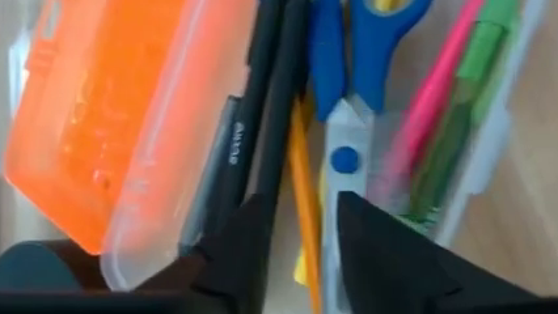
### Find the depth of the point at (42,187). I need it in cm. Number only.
25.7

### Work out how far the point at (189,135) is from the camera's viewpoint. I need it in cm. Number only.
20.2

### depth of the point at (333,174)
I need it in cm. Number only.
15.8

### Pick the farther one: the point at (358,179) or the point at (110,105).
point at (110,105)

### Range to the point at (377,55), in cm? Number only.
15.3

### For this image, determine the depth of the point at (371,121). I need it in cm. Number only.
15.4

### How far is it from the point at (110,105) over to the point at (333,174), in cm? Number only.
17.2

